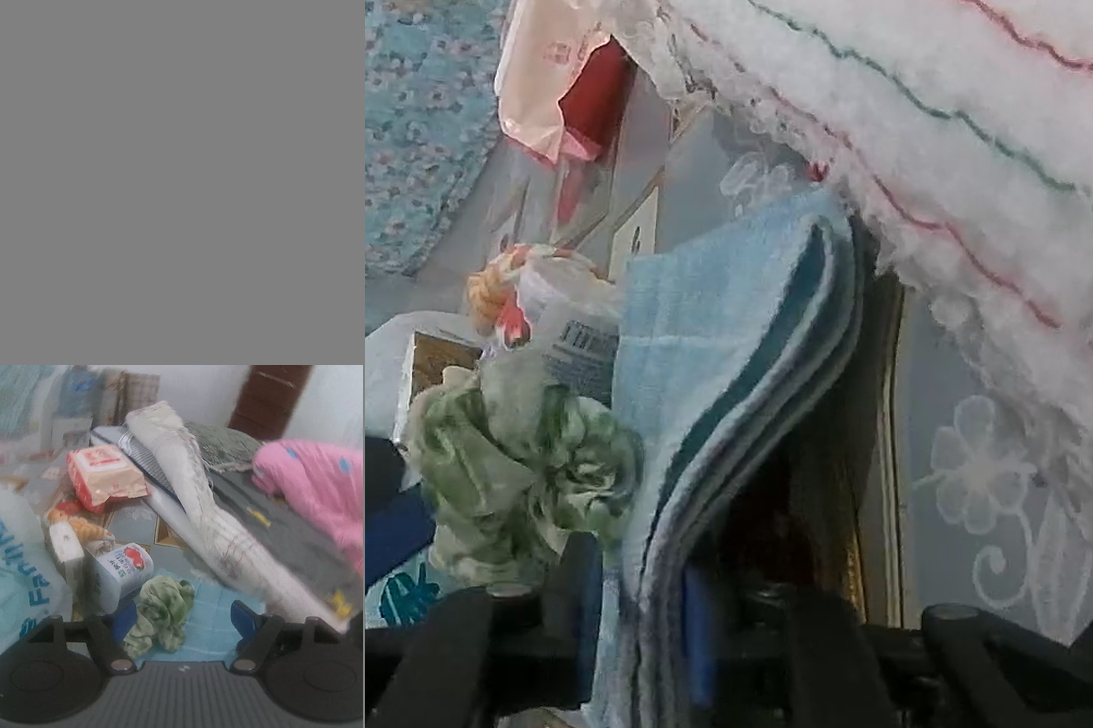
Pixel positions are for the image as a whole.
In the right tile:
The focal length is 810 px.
how far away is the surface at (833, 674) from the camera in this shot
Give it in inches. Return JSON.
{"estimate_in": 3.0}
Where along the depth axis is the surface at (1023, 615), counting from the camera? Give it in inches. Return JSON.
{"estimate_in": 4.4}
How far away from the viewer does the surface at (663, 669) sit? Give it in inches. Return JSON.
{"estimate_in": 4.4}
Is it the case that the surface at (953, 492) is closer to the camera than the surface at (834, 521)? Return JSON.
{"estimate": true}
How far does the camera sit from the surface at (828, 520)? Give it in inches. Return JSON.
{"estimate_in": 6.2}
How distant is the surface at (828, 520) from the surface at (1023, 615)? Give it in inches. Return JSON.
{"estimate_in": 2.0}
Depth reading at the surface at (377, 141)? Give it in inches. Return JSON.
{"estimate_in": 69.1}
